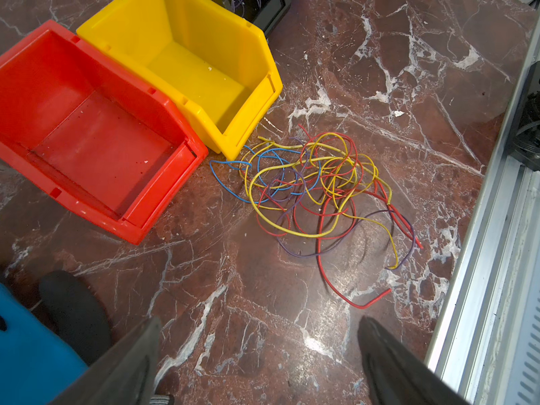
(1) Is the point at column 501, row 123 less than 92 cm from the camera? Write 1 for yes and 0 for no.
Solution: 1
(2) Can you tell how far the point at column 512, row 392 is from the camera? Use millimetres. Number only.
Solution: 270
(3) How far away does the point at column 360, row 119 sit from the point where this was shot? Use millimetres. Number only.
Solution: 335
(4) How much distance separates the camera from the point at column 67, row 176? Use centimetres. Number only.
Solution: 24.3
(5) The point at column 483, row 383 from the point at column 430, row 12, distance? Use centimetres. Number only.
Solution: 53.3
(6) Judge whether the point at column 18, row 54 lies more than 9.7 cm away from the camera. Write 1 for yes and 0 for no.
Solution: 1
